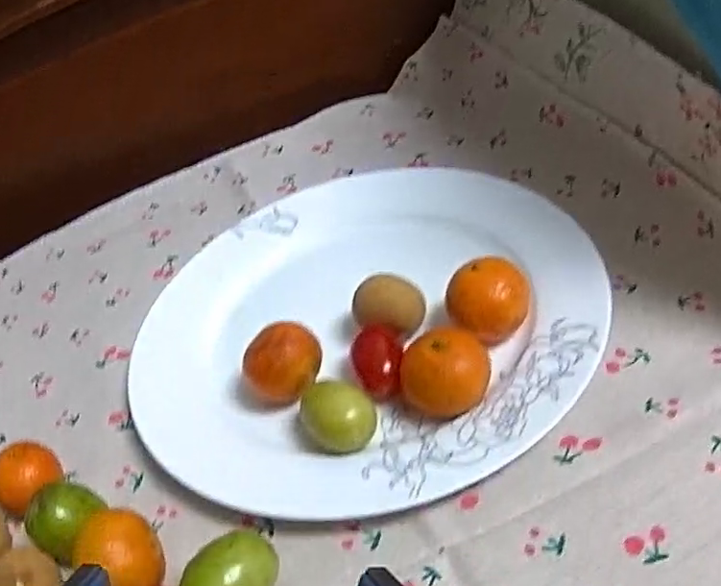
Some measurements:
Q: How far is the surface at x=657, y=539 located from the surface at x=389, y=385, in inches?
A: The 3D distance between the surface at x=657, y=539 and the surface at x=389, y=385 comes to 4.3 inches.
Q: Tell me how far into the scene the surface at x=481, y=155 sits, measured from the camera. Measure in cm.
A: From the viewpoint of this photo, the surface at x=481, y=155 is 39.6 centimeters away.
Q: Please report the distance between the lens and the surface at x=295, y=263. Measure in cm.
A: The depth of the surface at x=295, y=263 is 34.8 centimeters.
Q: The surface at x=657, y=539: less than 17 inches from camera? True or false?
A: true
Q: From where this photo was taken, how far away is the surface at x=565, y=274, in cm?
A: The surface at x=565, y=274 appears at a camera distance of 28.5 centimeters.
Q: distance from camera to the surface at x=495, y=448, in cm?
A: Looking through the camera, the surface at x=495, y=448 is about 22.7 centimeters away.
